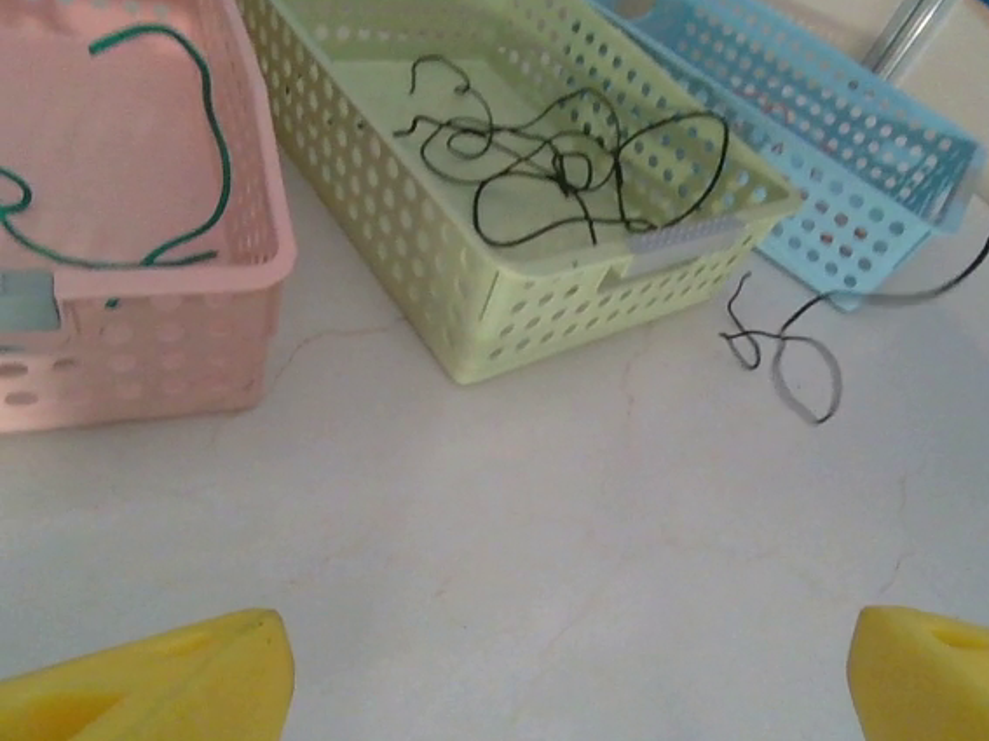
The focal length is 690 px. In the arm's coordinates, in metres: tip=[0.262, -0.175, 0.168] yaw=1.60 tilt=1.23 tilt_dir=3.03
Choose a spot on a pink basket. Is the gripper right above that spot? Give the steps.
Pink basket: pixel (107, 131)
Spot straight below the gripper: below the image
Offset right in the image ≈ -0.190 m
Offset up in the image ≈ 0.286 m
Image right, in the arm's axes = (cos(yaw), sin(yaw)) = (cos(1.60), sin(1.60)) = (-0.029, 1.000)
Image up, in the arm's axes = (-sin(yaw), cos(yaw)) = (-1.000, -0.029)
Move = offset right × image right + offset up × image up = -0.190 × (-0.029, 1.000) + 0.286 × (-1.000, -0.029) = (-0.280, -0.198) m
New position = tip + move = (0.262, -0.175) + (-0.280, -0.198) = (-0.018, -0.373) m
Length of the move = √((-0.280)² + (-0.198)²) = 0.343 m
Lined up (within 0.02 m)? 0.343 ≥ 0.02, so no
